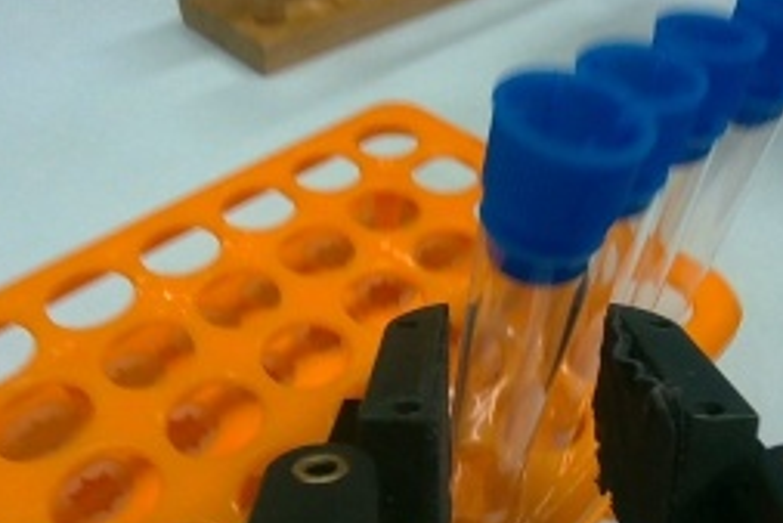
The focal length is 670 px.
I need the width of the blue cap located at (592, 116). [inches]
0.6 in
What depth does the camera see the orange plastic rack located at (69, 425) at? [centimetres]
13.0 cm
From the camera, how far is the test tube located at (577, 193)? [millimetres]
62 mm
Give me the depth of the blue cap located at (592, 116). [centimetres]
6.6 cm
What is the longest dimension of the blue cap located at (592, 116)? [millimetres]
20 mm
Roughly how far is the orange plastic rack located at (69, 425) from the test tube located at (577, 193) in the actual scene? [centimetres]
11.4 cm
